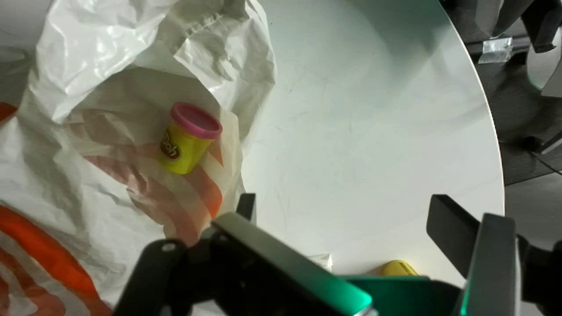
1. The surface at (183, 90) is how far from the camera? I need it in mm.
319 mm
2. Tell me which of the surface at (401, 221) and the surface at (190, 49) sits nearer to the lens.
the surface at (190, 49)
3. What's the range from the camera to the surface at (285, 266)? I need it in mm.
89 mm
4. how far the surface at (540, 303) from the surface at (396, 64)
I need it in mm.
270 mm
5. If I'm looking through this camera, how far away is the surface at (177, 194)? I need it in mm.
363 mm
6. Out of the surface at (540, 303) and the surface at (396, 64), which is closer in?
the surface at (540, 303)
